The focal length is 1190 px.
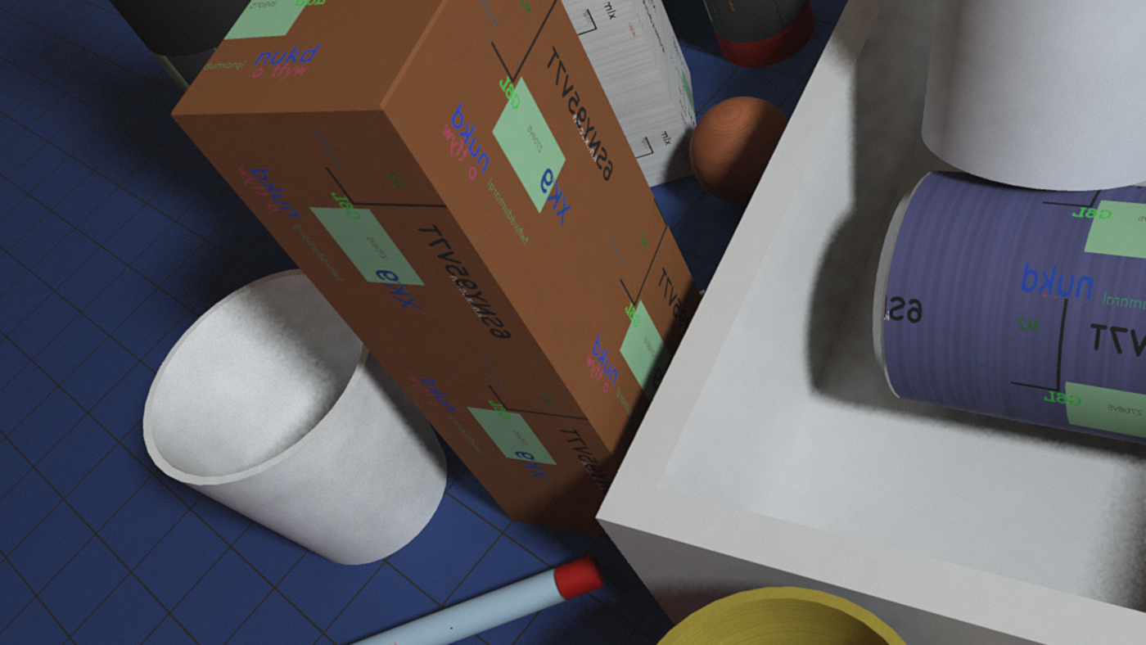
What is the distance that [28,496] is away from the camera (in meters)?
0.550

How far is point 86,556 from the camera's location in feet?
1.678

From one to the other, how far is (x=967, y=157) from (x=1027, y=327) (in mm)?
56

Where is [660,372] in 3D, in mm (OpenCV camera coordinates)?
(28, 16, 385)

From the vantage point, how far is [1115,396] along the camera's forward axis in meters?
0.326

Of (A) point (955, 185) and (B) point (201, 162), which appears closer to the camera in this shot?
(A) point (955, 185)

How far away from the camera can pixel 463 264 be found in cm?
29.9

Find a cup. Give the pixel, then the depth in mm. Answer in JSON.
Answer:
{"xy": [272, 401], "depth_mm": 465}

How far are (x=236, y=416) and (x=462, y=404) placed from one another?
12.8cm

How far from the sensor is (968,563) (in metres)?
0.362

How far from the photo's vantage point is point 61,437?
0.567m

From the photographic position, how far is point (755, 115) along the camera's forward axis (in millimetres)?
462

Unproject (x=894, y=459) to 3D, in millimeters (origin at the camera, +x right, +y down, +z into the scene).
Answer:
(105, 45, 392)

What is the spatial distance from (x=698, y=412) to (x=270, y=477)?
0.463ft

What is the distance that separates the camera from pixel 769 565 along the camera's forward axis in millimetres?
306

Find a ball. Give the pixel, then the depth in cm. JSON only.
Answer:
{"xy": [735, 146], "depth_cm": 46.0}

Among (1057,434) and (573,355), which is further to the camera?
(1057,434)

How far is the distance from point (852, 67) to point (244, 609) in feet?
0.990

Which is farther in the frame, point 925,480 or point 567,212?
point 925,480
